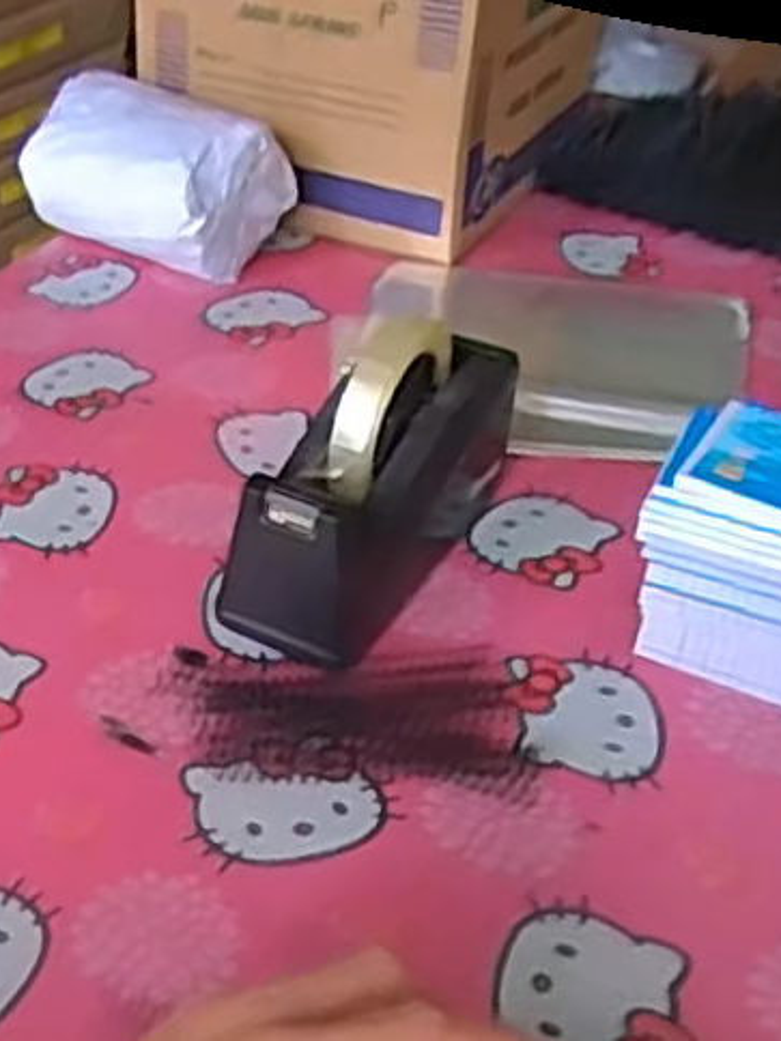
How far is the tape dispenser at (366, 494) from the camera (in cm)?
70.0
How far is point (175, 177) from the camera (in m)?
0.973
